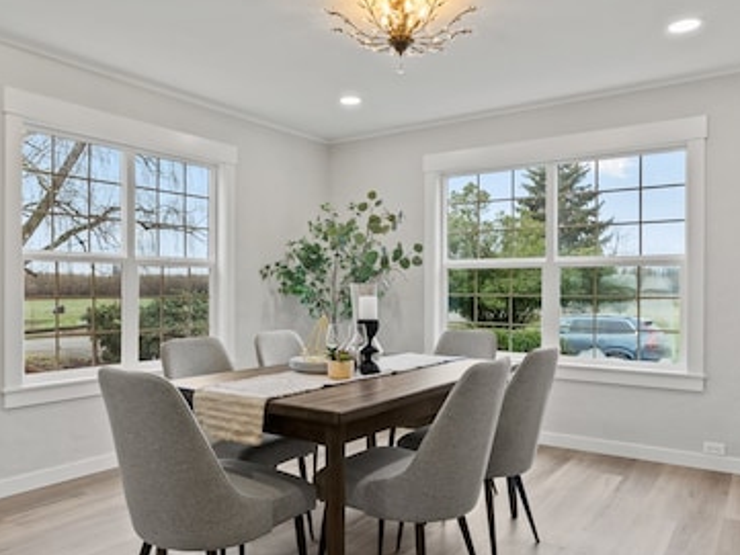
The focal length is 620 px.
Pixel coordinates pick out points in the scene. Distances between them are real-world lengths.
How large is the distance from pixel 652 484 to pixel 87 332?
362cm

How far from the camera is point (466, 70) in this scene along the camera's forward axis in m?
3.98

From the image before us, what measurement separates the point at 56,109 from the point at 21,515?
2.29m

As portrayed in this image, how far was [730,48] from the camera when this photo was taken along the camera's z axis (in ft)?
12.1

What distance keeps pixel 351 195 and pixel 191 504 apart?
13.5 feet

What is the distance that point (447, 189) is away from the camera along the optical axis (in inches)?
208

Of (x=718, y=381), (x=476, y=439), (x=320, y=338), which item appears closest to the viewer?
(x=476, y=439)

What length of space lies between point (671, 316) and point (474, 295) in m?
1.45

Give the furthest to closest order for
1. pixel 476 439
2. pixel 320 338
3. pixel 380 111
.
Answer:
pixel 380 111 → pixel 320 338 → pixel 476 439

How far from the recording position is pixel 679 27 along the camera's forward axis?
11.1ft

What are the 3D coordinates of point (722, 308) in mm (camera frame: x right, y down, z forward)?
(2243, 199, 4083)

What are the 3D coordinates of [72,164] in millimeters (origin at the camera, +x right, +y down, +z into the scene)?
(-1876, -708, 3820)

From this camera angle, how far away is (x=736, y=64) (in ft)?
12.9

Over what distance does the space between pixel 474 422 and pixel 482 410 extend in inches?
2.0

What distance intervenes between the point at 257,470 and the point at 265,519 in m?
0.36

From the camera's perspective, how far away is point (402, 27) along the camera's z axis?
2.79 m

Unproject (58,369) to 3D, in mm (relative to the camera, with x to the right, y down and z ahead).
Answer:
(-1934, 573, 3748)

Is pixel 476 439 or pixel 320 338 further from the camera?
pixel 320 338

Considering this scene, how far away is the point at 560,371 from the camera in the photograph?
4623 mm

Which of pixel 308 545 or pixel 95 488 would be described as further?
pixel 95 488

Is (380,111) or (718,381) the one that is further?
(380,111)

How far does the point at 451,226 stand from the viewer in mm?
5284

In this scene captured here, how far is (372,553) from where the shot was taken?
2.79 m
